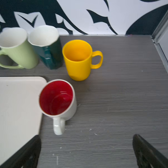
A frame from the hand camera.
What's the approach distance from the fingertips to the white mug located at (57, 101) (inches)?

6.6 in

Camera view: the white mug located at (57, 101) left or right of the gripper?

Left

